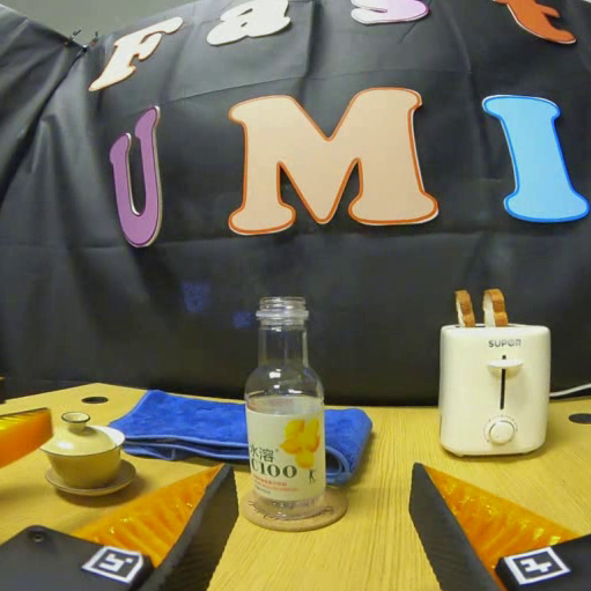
1. Suppose a toss meant for the bottle at (282, 388) hit the small pale-yellow ceramic teacup at (82, 451) instead. Did it go wide to the left or right of the target, as seen by the camera?
Left
2. If the small pale-yellow ceramic teacup at (82, 451) were perfectly sharp in this shot, would any blur on the white toaster at (494, 356) come from it being behind the focus or in front of the focus?
Behind the focus
3. If the arm must stay on the far side of the small pale-yellow ceramic teacup at (82, 451) from the white toaster at (494, 356), which side of the small pale-yellow ceramic teacup at (82, 451) should it be on, left or right?
Left
4. Assuming identical actual sizes, which would cover fewer pixels: the white toaster at (494, 356) or the small pale-yellow ceramic teacup at (82, 451)?
The white toaster
5. If the photo were rotated 180 degrees, would the bottle at (282, 388) be to the right or left of the white toaster at (494, 356)?
Right
6. With scissors working down from the picture's top, which of the white toaster at (494, 356) or the small pale-yellow ceramic teacup at (82, 451) do they reach first?
The white toaster
